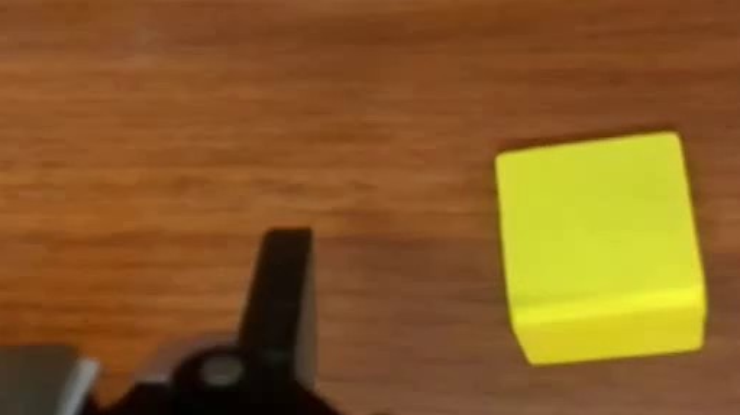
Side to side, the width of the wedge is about 31mm.
